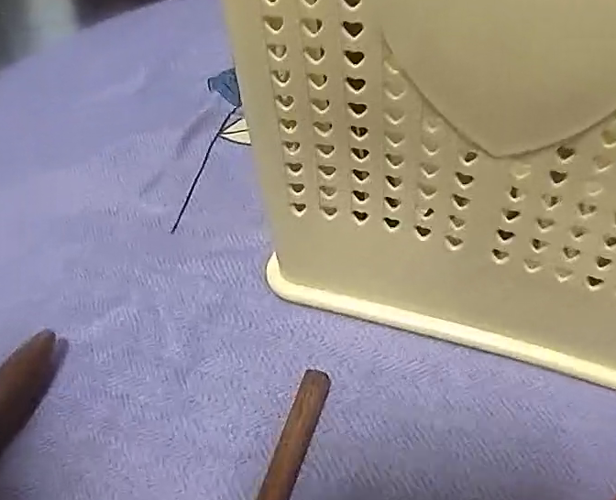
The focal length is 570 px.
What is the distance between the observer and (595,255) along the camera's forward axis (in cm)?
12.8

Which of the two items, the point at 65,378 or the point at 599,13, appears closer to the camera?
the point at 599,13

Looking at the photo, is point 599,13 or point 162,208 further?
point 162,208

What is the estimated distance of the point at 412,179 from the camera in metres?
0.138

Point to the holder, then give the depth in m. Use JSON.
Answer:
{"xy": [526, 93], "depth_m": 0.107}

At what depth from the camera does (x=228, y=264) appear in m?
0.199

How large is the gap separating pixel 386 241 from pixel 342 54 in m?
0.057

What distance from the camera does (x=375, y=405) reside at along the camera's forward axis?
15.4cm

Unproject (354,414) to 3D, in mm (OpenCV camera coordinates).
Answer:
(13, 46, 152)

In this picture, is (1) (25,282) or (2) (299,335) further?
(1) (25,282)

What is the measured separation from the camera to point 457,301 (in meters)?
0.160

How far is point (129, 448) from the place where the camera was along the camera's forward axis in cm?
14.8

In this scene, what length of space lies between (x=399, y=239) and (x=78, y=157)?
7.15 inches

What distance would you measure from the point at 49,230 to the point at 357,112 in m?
0.154

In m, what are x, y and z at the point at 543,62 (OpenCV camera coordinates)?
(0.045, -0.039, 0.101)

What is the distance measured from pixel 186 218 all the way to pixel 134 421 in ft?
0.296

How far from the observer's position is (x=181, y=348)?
173 millimetres

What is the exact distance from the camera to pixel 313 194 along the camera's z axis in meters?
0.153
